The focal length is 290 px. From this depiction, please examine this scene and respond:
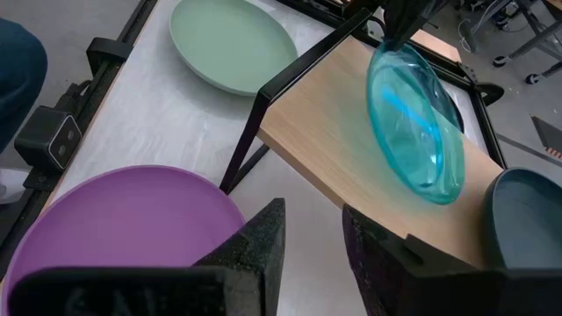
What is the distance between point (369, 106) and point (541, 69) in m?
4.454

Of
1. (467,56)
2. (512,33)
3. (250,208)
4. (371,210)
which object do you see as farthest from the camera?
(512,33)

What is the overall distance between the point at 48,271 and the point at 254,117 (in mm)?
175

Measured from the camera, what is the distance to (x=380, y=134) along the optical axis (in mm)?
236

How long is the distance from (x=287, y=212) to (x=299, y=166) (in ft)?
0.488

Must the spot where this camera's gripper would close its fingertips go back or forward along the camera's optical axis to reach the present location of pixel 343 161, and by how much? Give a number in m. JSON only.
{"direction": "forward", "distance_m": 0.122}

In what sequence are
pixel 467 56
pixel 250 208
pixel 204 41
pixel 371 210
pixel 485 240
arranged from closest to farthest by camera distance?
pixel 371 210, pixel 485 240, pixel 250 208, pixel 204 41, pixel 467 56

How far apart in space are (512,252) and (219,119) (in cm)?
33.3

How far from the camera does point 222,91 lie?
0.395 metres

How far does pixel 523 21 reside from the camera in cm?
335.9

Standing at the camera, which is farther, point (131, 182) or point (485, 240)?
point (131, 182)

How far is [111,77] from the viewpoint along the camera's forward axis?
0.338m

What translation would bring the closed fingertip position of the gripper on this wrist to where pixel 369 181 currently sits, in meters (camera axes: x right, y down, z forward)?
(0.060, 0.000, 0.124)

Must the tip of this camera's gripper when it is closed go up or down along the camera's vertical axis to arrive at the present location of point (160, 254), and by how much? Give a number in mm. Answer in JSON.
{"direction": "down", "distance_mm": 74}

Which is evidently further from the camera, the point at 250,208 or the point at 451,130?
the point at 250,208

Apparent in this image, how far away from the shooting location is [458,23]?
3.103 meters

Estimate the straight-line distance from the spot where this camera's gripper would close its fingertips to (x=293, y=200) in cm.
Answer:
25.8

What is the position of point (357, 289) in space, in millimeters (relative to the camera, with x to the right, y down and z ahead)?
(90, 159, 345)

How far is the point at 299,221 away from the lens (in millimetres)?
354

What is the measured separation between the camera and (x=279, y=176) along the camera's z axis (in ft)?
1.221

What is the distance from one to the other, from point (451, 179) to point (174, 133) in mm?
298

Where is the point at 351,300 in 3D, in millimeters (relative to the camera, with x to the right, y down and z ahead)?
(81, 168, 335)

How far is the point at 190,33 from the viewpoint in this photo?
1.356ft

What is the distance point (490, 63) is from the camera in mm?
2949

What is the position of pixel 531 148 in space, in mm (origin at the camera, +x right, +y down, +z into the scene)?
(2187, -87, 2483)

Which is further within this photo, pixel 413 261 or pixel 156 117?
pixel 156 117

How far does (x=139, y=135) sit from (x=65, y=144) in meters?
0.071
